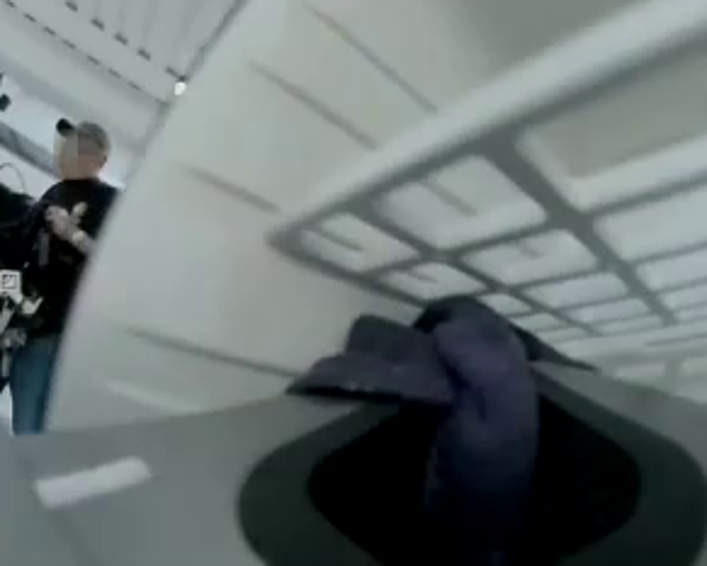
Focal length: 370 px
Prompt: I'd like the distance from the camera to point 292,351. (in m)
Response: 0.103

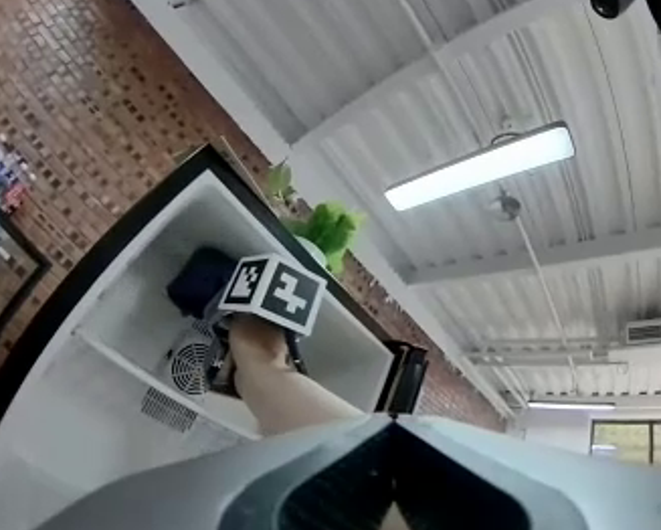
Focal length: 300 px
Prompt: I'd like the distance from the camera to the lit tube light located at 484,166. (in m)
Response: 1.465

